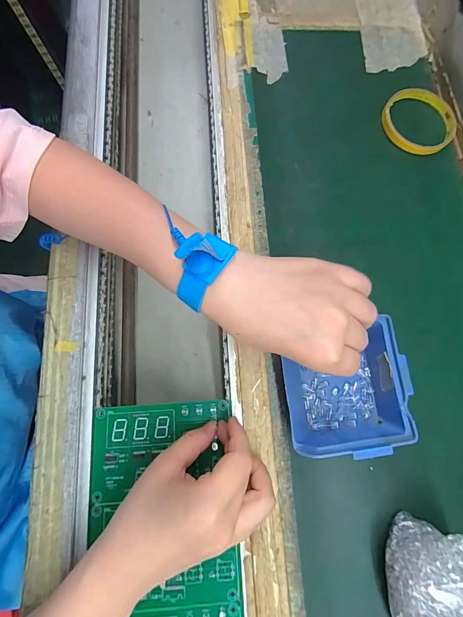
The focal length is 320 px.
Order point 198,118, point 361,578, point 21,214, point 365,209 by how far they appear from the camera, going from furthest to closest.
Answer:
point 198,118 > point 365,209 > point 361,578 > point 21,214

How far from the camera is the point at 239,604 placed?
29.6 cm

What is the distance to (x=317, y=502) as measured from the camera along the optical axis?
297 mm

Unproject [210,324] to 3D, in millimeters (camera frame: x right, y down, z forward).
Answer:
(-27, 17, 424)

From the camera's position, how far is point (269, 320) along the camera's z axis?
20.5 cm

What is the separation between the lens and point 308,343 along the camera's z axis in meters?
0.199

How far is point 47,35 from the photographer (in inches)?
21.73

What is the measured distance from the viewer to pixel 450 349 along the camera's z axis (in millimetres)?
321

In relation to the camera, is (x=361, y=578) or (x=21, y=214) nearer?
(x=21, y=214)

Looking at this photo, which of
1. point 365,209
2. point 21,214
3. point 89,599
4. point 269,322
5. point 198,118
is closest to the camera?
point 269,322

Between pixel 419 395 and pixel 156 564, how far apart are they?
0.846ft

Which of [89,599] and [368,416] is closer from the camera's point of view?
[89,599]

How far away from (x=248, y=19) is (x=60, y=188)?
13.13 inches

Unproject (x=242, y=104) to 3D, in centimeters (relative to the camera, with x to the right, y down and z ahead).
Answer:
(1.3, -23.7, 34.3)

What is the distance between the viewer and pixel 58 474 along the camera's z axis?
291 millimetres

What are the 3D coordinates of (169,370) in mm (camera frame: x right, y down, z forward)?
(-79, 75, 424)

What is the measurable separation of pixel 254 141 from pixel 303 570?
397 millimetres

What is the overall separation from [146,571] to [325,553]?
145 millimetres

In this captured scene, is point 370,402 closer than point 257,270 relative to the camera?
No

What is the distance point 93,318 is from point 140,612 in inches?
9.47

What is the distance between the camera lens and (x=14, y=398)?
1.005 ft

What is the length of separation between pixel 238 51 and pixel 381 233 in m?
0.273

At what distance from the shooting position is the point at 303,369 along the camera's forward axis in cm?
30.7
